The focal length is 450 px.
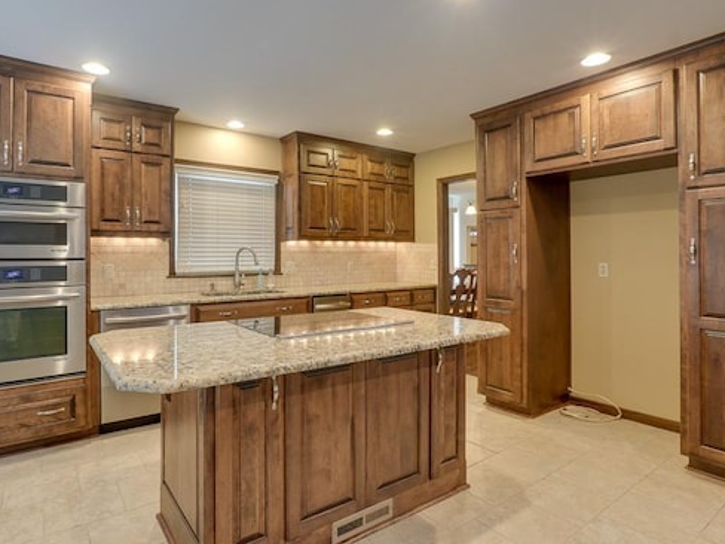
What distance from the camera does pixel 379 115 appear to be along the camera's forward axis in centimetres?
403

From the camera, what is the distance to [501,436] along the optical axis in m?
3.35

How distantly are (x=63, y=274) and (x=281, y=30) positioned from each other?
215 centimetres

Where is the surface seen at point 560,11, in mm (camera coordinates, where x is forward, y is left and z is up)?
(2326, -1013, 1342)

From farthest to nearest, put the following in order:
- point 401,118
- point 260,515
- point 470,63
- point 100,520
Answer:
1. point 401,118
2. point 470,63
3. point 100,520
4. point 260,515

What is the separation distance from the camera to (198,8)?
220 centimetres

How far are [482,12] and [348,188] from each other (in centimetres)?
276

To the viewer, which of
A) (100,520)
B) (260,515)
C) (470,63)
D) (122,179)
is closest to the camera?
(260,515)

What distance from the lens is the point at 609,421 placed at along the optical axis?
12.1 feet

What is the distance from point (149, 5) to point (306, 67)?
41.9 inches

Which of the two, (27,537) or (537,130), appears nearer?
(27,537)

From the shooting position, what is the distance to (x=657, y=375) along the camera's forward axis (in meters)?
3.58

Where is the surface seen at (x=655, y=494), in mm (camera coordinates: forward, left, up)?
(2589, -1582, -1197)

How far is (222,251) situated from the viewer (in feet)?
14.5

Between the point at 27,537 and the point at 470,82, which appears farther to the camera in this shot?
the point at 470,82

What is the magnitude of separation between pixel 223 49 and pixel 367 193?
265 cm

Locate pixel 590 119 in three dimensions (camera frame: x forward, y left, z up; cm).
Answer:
(322, -159, 107)

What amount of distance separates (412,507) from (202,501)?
111 cm

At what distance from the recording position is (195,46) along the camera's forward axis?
2618 millimetres

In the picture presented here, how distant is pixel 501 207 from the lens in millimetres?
3790

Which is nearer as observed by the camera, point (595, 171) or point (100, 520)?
point (100, 520)

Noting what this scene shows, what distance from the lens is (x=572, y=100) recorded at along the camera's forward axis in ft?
10.8

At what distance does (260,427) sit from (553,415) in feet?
9.37
